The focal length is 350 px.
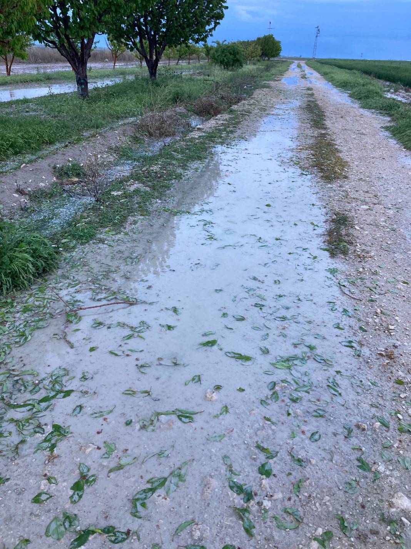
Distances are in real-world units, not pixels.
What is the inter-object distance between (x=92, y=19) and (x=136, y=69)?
25.2 metres

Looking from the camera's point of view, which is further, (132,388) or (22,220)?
(22,220)

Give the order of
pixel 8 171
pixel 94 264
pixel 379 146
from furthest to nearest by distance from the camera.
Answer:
pixel 379 146, pixel 8 171, pixel 94 264

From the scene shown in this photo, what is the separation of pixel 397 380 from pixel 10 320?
13.1 ft

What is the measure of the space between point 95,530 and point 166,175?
7.19 metres

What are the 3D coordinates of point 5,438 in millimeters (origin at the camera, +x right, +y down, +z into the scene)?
(-1550, 1270, 2715)

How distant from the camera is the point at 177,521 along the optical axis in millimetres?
2270

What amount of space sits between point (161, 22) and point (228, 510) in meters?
23.8

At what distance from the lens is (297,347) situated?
3.64 m

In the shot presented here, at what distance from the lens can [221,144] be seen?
11.0m

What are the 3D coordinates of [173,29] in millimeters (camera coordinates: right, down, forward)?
(-1838, -13991, 20031)

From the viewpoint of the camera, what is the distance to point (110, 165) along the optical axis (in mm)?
8664

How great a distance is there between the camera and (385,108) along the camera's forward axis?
17500 millimetres

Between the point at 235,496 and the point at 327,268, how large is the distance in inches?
133

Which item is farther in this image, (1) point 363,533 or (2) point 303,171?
(2) point 303,171

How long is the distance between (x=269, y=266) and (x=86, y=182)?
4.28m

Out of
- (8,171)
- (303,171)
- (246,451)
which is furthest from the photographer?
(303,171)

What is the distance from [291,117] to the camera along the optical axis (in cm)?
1560

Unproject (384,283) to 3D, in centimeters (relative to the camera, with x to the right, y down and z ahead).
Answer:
(235, 12, 459)

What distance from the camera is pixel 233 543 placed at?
2.17m

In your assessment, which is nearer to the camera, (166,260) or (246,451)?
(246,451)

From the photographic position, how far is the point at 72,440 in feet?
8.95

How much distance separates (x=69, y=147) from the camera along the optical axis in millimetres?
8688
